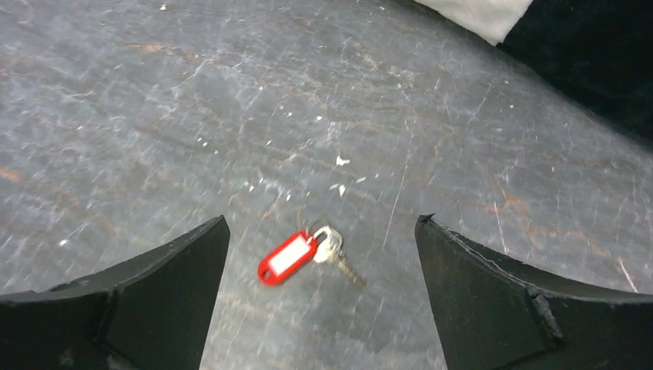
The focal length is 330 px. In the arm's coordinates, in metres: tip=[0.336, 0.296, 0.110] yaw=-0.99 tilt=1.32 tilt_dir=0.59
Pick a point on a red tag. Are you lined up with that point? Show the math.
Red tag: at (279, 265)
Going straight down, the gripper lands at: (328, 267)
Error right in the image ~ -0.034 m
Error up in the image ~ 0.001 m
Image right, in the arm's axes = (cos(yaw), sin(yaw)) = (cos(-0.99), sin(-0.99)) = (0.549, -0.836)
Image up, in the arm's axes = (-sin(yaw), cos(yaw)) = (0.836, 0.549)
Move = error right * image right + error up * image up = -0.034 * (0.549, -0.836) + 0.001 * (0.836, 0.549) = (-0.018, 0.029) m
Target = tip + move = (0.336, 0.296) + (-0.018, 0.029) = (0.318, 0.325) m
Length of the move = sqrt((-0.018)**2 + 0.029**2) = 0.034 m
Lined up (within 0.02 m)? 0.034 >= 0.02, so no
